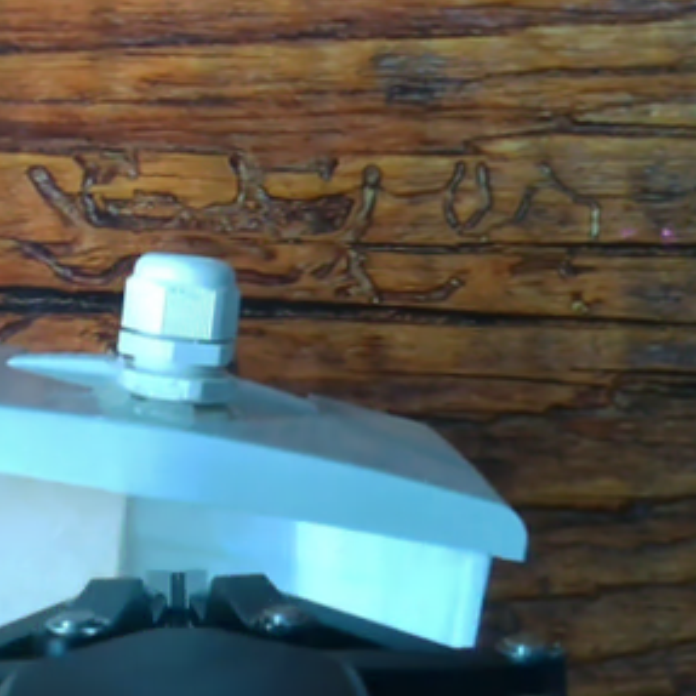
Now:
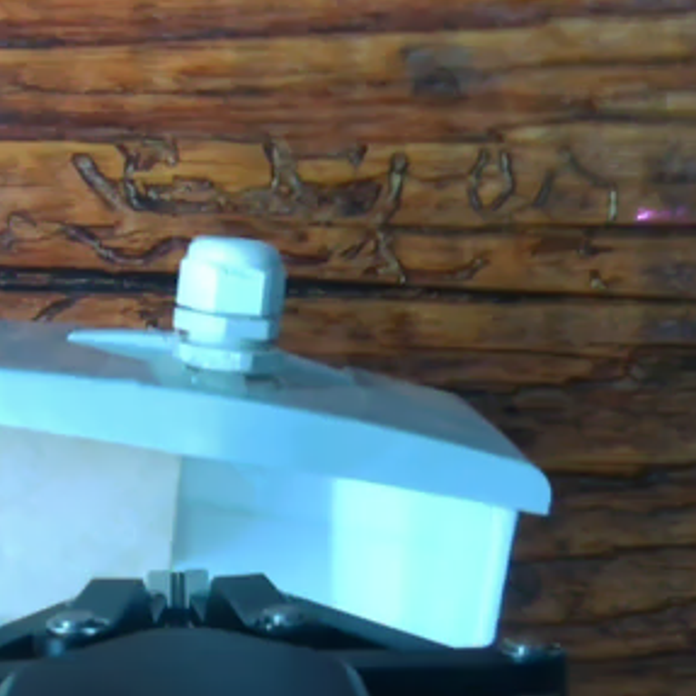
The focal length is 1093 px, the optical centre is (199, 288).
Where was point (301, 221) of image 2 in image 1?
[269, 238]
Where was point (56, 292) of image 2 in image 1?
[11, 312]
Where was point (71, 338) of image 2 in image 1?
[11, 363]
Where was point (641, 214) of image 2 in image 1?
[625, 232]
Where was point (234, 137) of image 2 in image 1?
[197, 148]
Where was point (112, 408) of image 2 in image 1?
[45, 442]
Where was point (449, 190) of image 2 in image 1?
[424, 206]
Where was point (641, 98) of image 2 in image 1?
[624, 110]
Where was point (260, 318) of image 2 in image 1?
[211, 343]
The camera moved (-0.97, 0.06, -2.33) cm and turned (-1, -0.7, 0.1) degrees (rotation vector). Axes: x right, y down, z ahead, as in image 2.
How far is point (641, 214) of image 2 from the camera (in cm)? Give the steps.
In image 1: (625, 232)
Lens distortion: small
Without the rotation = (625, 232) rotated by (1, 0.7, -0.1) degrees = (641, 212)
Shift in y = 212 - 214 = -2 px, too small to triangulate
Estimated depth ≈ 43.7 cm
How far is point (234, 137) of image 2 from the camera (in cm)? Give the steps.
In image 1: (197, 148)
Lens distortion: small
Without the rotation = (197, 148) rotated by (1, 0.7, -0.1) degrees = (210, 129)
Shift in x = 210 - 234 = -24 px
Pixels from centre = 210 - 199 = 11 px
Depth = (focal length · move right - pixels from centre · move ahead) / shift = (1093 · (-0.97) - 11 · (-2.33)) / (-24) = (-1060.21 - (-25.63)) / (-24) = -1034.58 / (-24) = 43.1 cm
